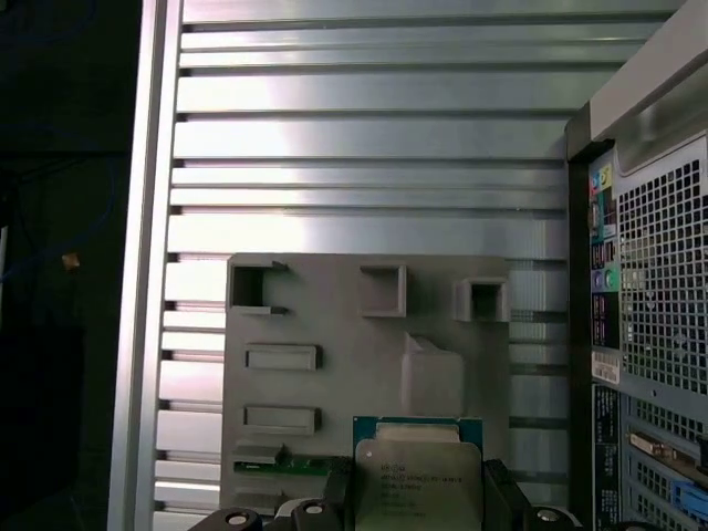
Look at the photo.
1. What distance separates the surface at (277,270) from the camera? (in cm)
33.6
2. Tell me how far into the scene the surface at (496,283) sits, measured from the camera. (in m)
0.293
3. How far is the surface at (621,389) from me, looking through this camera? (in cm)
26.8
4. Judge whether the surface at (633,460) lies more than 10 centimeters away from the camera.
Yes.
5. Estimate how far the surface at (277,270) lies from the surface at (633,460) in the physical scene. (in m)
0.279
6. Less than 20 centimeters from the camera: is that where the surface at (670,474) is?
No.
